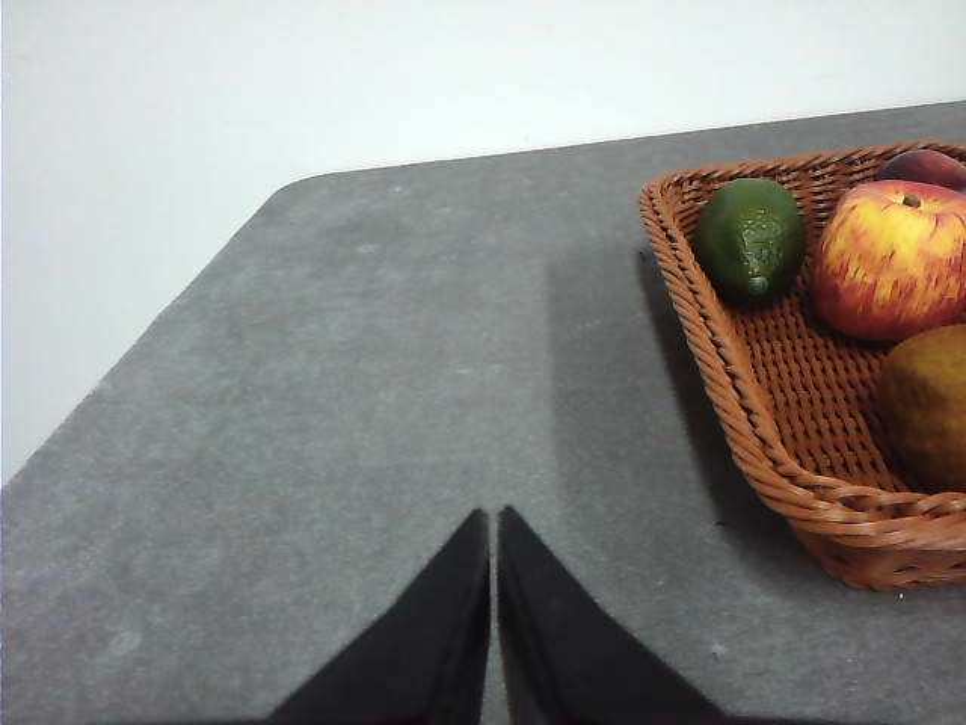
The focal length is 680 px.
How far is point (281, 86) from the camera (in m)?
0.685
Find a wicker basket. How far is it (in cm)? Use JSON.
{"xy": [785, 455], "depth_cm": 20.8}
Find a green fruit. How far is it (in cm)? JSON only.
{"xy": [750, 233], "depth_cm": 34.9}
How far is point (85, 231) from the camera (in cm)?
77.2
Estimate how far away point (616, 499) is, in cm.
28.5
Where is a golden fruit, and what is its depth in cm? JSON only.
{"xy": [924, 405], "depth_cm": 24.5}
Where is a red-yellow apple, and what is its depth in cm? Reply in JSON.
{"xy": [894, 257], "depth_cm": 29.4}
